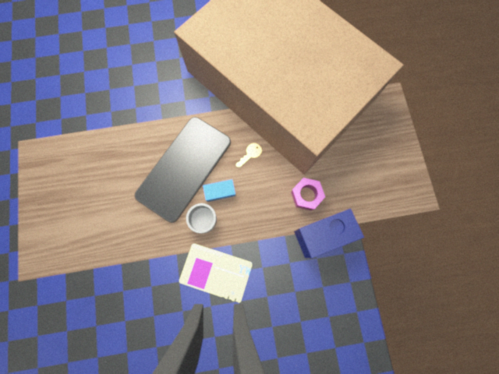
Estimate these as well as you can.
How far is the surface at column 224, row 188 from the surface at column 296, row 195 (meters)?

0.099 m

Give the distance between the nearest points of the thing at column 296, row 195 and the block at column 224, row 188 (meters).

0.078 m

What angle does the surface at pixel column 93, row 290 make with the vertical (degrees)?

90°

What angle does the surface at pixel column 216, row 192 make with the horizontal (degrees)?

1°

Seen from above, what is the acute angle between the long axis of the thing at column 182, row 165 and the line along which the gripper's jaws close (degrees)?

57°

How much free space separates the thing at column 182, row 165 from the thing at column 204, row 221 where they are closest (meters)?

0.011 m

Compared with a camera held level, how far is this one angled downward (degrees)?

77°

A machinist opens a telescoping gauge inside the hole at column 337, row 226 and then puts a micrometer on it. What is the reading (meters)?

0.019 m

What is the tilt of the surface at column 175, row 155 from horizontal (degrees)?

0°

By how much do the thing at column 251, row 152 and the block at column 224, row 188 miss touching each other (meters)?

0.023 m

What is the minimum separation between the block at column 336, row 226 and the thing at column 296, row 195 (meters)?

0.017 m

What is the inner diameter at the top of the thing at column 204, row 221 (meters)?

0.034 m

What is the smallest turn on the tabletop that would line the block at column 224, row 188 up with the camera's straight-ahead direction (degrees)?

78°

